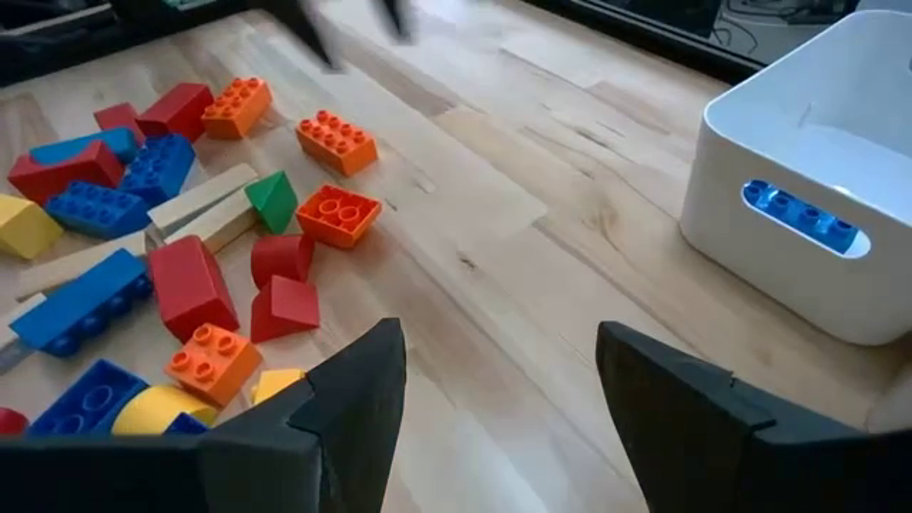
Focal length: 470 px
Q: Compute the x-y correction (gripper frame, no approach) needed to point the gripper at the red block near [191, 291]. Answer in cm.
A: 16.0 centimetres left; 4.9 centimetres down
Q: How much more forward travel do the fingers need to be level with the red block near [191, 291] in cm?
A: 13.4 centimetres
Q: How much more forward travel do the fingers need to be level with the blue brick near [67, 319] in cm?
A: 12.5 centimetres
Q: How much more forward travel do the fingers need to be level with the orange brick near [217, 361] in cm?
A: 10.6 centimetres
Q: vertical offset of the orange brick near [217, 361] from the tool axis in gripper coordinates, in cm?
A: 7.5 centimetres down
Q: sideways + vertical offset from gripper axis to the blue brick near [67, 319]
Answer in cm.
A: 22.4 centimetres left; 6.2 centimetres down
